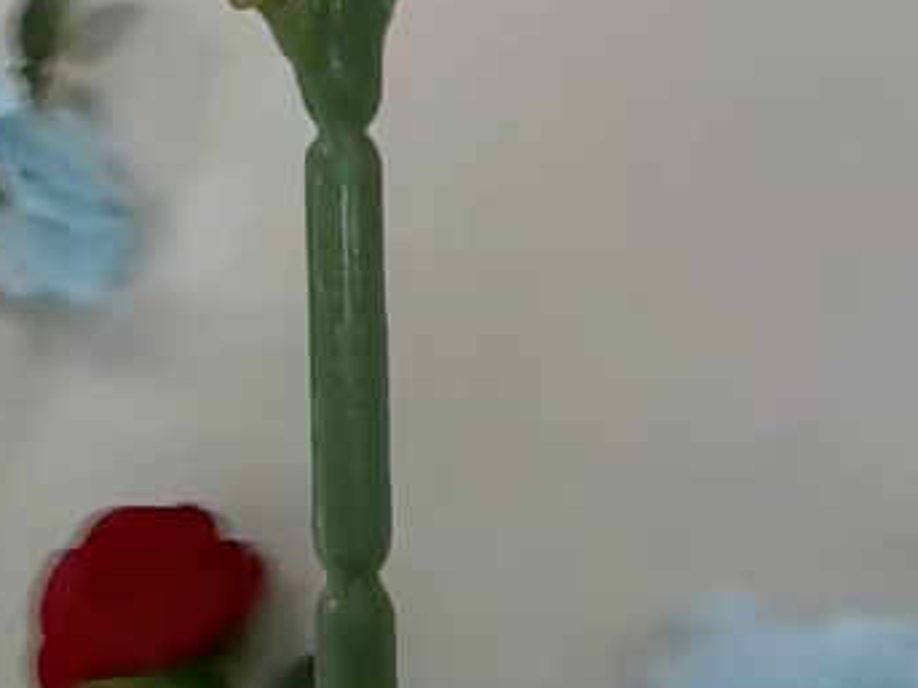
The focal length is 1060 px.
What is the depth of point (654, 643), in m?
0.304
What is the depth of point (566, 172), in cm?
35.5
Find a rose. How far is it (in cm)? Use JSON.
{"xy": [135, 590], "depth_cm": 35.9}
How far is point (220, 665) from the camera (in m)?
0.380
